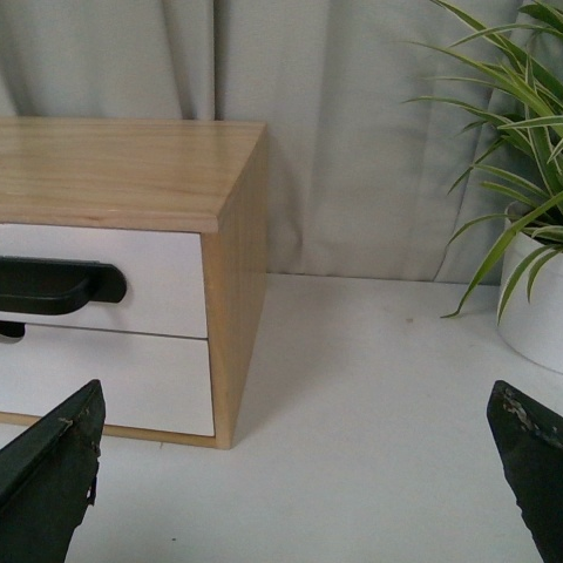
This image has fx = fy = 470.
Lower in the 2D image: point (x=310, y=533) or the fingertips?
point (x=310, y=533)

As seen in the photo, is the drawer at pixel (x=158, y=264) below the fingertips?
no

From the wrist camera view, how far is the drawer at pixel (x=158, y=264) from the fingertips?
~8.3 in

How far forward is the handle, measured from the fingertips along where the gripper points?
~7.1 in

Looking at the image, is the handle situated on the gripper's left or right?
left

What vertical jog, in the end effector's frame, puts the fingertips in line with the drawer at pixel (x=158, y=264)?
2.6 in down

